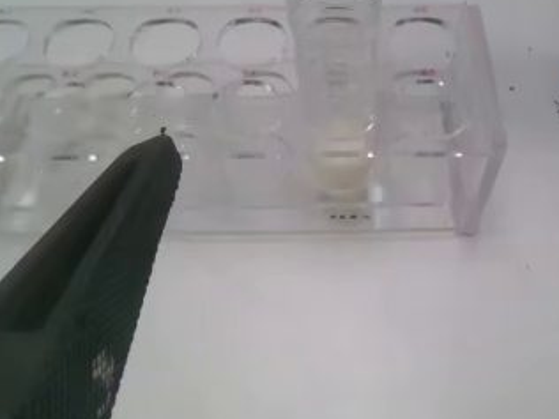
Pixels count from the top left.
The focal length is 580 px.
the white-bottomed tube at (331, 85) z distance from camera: 0.219m
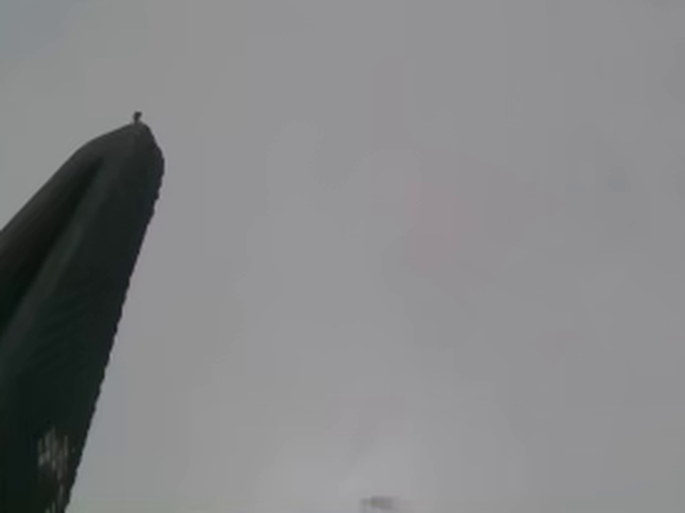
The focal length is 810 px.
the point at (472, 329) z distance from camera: 0.273m
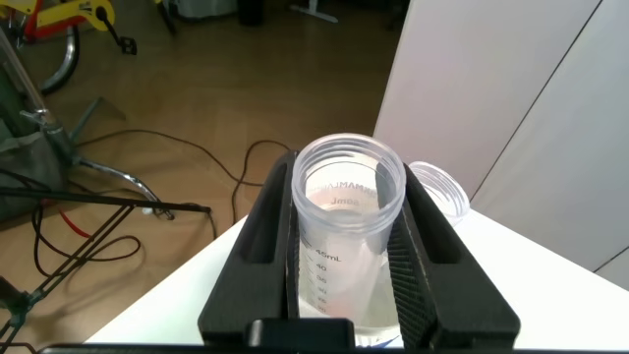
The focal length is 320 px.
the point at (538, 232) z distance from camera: 1.003m
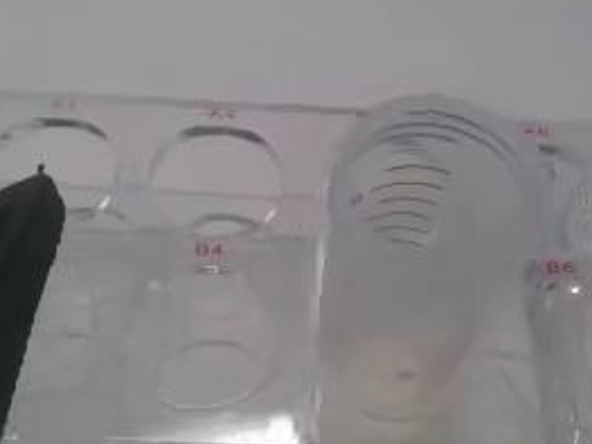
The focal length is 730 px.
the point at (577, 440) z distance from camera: 0.201m
